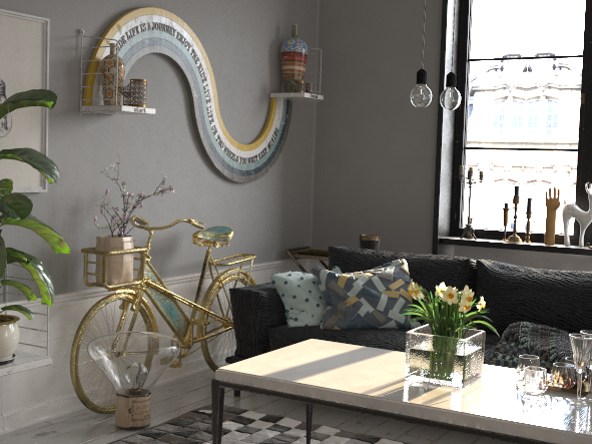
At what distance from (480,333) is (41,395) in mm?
2188

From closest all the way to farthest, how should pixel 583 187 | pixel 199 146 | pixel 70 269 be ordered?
1. pixel 70 269
2. pixel 199 146
3. pixel 583 187

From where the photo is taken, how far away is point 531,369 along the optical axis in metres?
3.06

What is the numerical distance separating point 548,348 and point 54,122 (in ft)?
8.23

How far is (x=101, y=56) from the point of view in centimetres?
438

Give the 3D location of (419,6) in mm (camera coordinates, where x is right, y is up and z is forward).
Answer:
(817, 1431, 5903)

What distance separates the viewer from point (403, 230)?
6030 millimetres

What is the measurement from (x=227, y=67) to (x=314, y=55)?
1081 millimetres

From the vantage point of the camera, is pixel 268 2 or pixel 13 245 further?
pixel 268 2

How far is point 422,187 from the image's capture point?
5948 millimetres

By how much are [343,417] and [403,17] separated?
284 cm

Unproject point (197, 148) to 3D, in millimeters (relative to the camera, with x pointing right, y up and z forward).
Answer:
(-574, 427, 5166)

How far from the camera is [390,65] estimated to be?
19.8ft

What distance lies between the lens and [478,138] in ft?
123

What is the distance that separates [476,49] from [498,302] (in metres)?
34.5

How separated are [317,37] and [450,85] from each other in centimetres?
328

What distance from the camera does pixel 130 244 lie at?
431cm

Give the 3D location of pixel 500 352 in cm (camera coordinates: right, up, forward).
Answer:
(93, -59, 407)

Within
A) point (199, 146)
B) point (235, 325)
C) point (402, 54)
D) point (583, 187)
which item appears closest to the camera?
point (235, 325)

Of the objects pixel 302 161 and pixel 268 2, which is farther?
pixel 302 161

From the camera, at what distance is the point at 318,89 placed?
632 centimetres

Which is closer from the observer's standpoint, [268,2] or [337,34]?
[268,2]

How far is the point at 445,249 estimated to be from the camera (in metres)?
6.00
